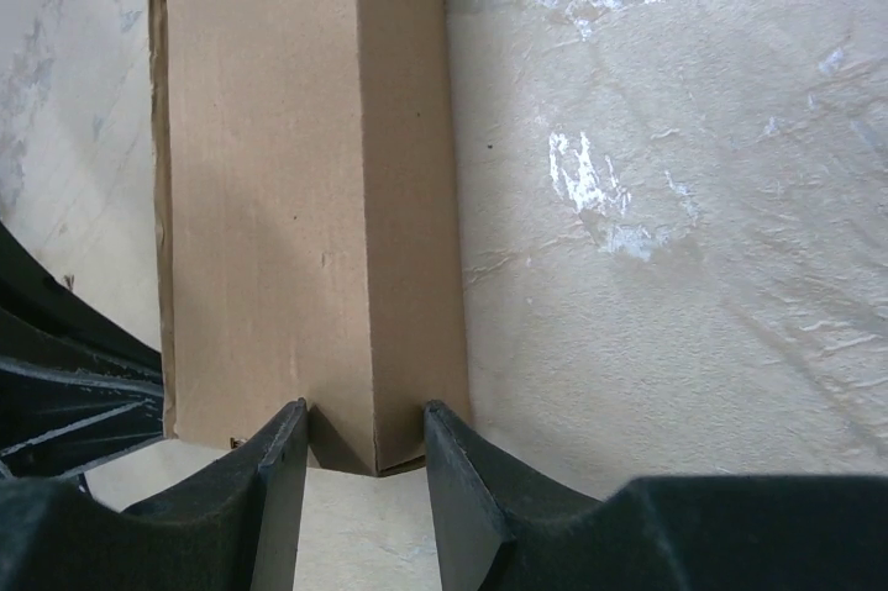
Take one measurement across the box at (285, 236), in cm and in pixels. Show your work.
Actual span ≈ 10.7 cm
Edge pixels: (159, 242), (457, 228)
Apparent span = √((457 - 159)² + (242 - 228)²) = 298 px
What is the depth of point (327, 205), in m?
0.14
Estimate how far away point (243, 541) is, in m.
0.07
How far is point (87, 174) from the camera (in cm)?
36.8
